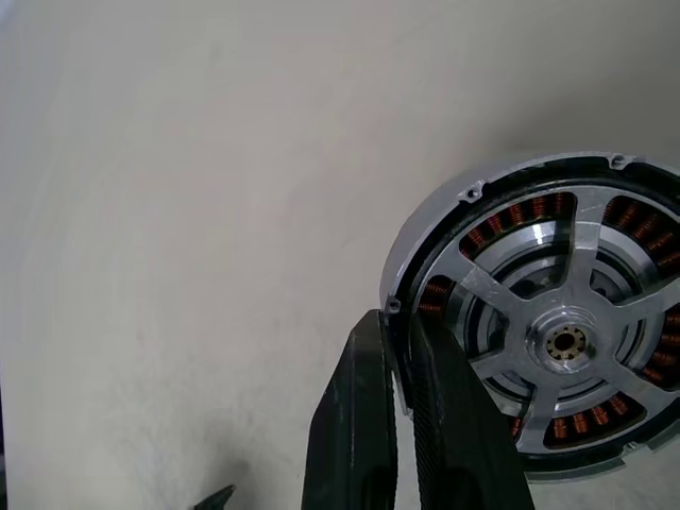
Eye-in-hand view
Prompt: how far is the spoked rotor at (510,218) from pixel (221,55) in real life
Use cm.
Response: 23.6 cm

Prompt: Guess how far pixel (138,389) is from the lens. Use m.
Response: 0.319 m

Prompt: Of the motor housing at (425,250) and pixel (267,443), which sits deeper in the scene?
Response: pixel (267,443)

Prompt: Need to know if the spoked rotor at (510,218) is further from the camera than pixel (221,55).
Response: no

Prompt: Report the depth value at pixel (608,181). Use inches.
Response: 3.2 in

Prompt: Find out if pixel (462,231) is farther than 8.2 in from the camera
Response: no

